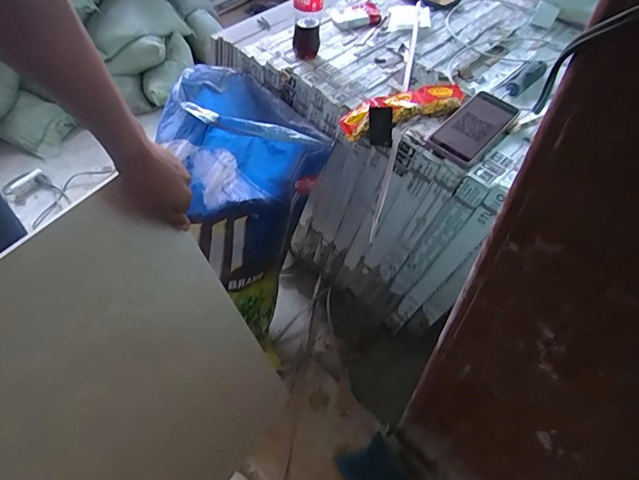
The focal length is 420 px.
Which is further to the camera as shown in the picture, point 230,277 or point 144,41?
point 144,41

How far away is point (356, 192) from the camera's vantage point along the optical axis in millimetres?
821

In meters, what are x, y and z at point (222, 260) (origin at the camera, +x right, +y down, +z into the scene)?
(-0.187, 0.040, 0.810)

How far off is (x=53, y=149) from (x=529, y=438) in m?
1.695

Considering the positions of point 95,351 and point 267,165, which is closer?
point 95,351

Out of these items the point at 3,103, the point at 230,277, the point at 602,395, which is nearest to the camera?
the point at 602,395

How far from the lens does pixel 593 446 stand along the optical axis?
468 millimetres

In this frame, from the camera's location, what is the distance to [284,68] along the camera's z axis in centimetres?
80.9

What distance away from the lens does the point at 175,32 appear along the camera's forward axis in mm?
1702

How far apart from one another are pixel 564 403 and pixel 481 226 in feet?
0.947

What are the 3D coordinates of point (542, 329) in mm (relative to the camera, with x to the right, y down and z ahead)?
(220, 88, 415)

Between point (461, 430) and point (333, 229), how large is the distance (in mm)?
474

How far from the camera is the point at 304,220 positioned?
3.452ft

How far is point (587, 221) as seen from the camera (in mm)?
318

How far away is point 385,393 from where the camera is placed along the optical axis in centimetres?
97.3

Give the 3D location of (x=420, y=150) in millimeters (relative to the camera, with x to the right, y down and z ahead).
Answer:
(158, -139, 656)

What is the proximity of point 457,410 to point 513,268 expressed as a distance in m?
0.350

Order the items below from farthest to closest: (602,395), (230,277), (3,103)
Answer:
(3,103), (230,277), (602,395)

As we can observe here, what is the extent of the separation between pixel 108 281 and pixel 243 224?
0.330 m

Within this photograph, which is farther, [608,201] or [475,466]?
[475,466]

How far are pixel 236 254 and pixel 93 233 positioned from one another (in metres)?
0.349

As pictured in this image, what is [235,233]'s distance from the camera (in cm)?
81.2

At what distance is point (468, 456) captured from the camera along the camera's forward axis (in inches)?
28.73
